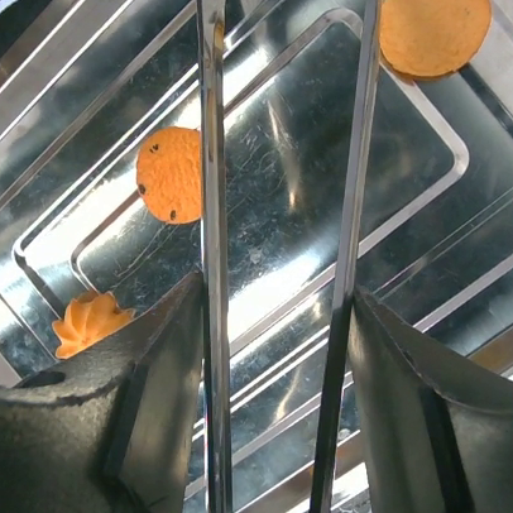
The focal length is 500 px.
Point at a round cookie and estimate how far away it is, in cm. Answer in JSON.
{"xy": [437, 13], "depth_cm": 19.3}
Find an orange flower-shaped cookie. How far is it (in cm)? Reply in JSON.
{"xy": [95, 316], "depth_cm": 23.7}
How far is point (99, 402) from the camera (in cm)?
6.1
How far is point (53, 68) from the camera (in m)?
0.231
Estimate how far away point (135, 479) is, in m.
0.073
